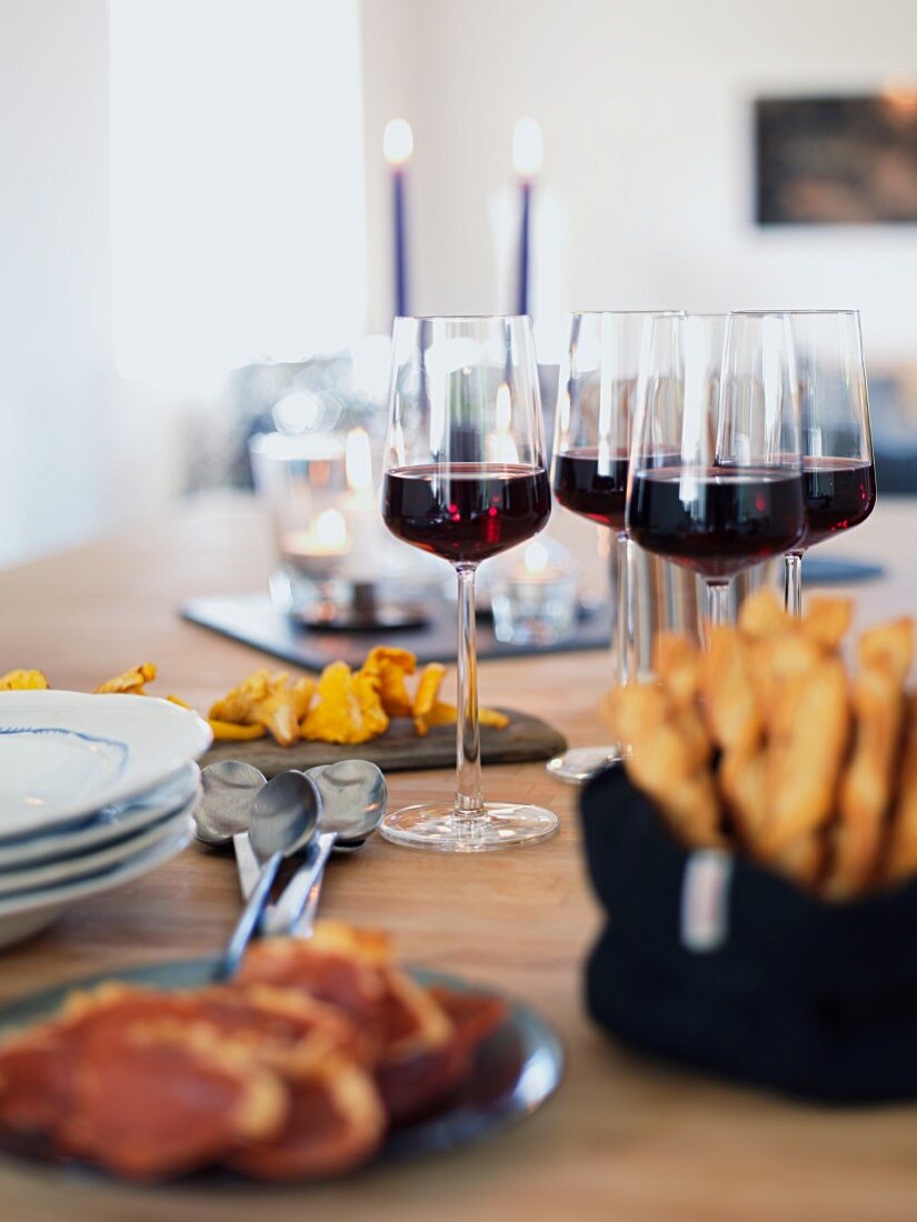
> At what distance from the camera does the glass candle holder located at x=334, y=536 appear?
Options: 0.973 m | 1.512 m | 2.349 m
1.512 m
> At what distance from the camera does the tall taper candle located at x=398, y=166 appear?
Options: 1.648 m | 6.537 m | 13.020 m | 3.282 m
1.648 m
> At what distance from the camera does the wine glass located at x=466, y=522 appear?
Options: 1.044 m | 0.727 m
1.044 m
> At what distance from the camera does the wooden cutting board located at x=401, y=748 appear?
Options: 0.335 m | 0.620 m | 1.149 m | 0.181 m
1.149 m
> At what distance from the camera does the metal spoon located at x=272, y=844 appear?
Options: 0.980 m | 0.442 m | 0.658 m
0.980 m
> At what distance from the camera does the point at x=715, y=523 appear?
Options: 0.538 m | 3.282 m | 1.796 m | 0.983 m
0.983 m
